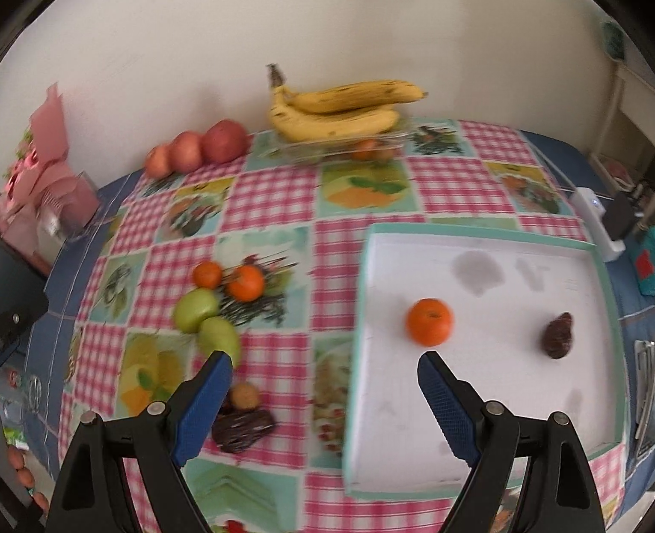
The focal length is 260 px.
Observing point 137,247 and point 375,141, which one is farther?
point 137,247

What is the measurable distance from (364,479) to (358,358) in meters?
0.104

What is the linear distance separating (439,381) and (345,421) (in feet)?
0.444

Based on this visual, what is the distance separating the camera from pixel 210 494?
0.155 meters

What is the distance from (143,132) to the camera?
417 mm

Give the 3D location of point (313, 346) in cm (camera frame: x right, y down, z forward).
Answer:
(-1.2, 7.1, 22.5)

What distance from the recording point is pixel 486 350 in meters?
0.192

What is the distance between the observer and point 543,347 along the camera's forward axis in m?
0.179

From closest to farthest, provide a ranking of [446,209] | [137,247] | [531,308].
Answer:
[531,308] → [446,209] → [137,247]

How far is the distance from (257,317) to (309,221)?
0.121m

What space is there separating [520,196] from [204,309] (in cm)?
40.0

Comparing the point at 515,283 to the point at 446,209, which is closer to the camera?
the point at 515,283

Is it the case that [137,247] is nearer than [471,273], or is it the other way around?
[471,273]

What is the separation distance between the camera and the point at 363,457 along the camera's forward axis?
0.167 meters

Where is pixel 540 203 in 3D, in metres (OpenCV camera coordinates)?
(0.285, -0.090, 0.260)

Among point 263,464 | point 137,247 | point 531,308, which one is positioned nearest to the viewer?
point 263,464

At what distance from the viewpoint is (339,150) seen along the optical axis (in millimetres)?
306

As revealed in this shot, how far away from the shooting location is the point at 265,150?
40.7 cm

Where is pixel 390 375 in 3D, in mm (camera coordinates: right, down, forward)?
(53, 88, 198)

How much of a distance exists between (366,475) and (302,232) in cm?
24.8

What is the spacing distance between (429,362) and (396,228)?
0.168 meters

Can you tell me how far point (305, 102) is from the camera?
0.998ft

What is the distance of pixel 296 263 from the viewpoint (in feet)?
0.898
